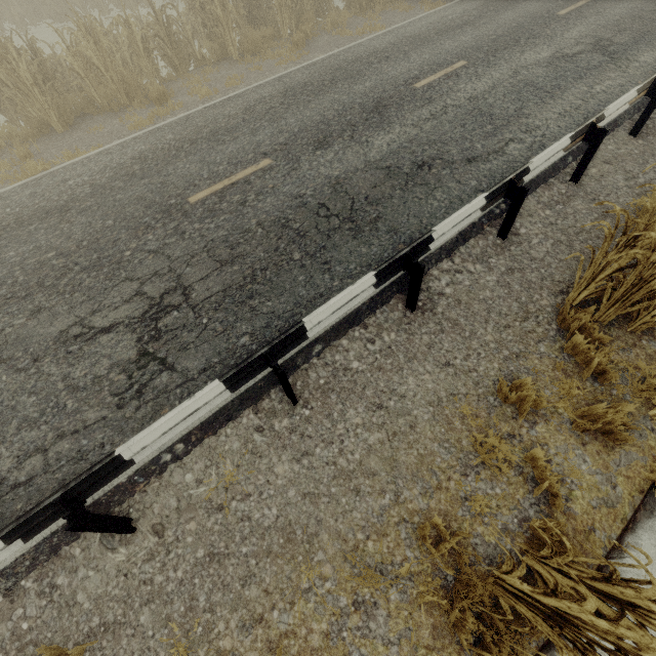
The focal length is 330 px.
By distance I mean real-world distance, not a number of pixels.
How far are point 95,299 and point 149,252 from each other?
105 cm

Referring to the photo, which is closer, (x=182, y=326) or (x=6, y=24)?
(x=182, y=326)

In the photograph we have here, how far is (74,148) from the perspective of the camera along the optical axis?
801cm

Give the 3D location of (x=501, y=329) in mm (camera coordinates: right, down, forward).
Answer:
(2241, 20, 4230)

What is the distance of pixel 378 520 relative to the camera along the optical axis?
10.5ft

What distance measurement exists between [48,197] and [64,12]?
654 inches

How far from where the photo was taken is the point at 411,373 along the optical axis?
158 inches

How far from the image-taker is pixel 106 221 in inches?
227

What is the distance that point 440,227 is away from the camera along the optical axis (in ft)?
13.1

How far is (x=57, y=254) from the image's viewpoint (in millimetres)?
5375

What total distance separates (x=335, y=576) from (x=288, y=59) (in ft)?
40.6

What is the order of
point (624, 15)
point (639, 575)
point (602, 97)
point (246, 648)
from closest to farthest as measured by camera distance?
point (246, 648) → point (639, 575) → point (602, 97) → point (624, 15)

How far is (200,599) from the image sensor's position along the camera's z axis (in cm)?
298

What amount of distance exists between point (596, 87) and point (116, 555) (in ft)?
37.3

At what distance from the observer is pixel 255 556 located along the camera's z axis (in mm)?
3119

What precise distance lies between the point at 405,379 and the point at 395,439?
73 centimetres

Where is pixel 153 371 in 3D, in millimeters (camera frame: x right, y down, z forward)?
(-2175, 542, 4082)

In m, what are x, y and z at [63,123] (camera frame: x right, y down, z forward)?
(-6.83, -5.27, 8.46)

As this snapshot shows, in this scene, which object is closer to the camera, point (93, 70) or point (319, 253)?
point (319, 253)

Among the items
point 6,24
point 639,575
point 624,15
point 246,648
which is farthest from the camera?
point 6,24

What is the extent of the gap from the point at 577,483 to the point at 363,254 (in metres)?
3.66

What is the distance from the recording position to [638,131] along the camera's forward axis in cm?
614

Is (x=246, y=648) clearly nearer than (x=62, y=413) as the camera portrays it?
Yes
